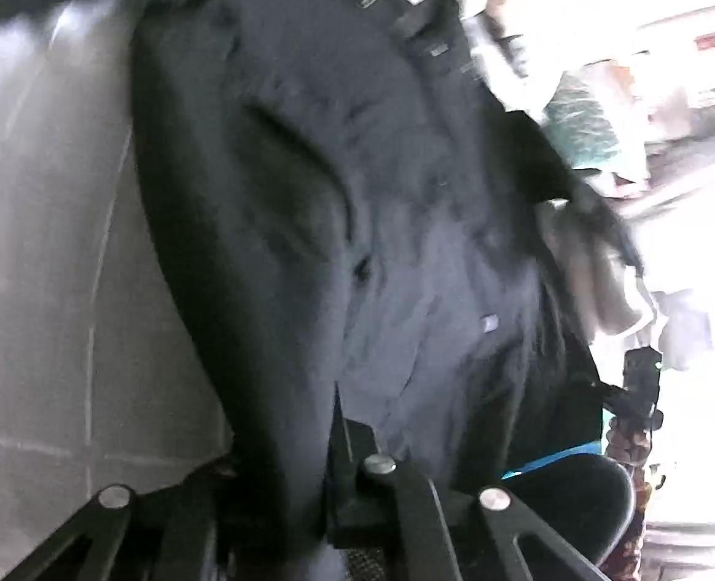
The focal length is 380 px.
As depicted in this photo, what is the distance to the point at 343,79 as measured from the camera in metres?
0.267

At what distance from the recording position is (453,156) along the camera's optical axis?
0.357 m

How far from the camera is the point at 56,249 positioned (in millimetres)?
132

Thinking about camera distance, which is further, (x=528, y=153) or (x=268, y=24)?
(x=528, y=153)

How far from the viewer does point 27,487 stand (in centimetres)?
10.7

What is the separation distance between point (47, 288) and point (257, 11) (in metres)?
0.233

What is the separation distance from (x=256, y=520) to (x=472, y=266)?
0.310 meters

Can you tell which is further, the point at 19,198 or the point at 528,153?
the point at 528,153

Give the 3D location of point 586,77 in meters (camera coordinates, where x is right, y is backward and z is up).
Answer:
(0.764, -0.915, 0.676)

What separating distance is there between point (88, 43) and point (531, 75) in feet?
2.795

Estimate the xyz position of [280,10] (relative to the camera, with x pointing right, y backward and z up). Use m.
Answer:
(-0.051, -0.232, 0.218)

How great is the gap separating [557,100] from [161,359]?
113.3 centimetres

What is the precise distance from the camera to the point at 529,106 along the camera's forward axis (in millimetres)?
690

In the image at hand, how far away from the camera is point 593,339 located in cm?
55.8

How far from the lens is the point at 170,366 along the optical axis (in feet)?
0.569

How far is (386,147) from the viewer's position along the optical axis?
0.936ft

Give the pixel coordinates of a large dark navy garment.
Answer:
[351,185]

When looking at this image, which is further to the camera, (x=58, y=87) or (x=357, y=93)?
(x=357, y=93)
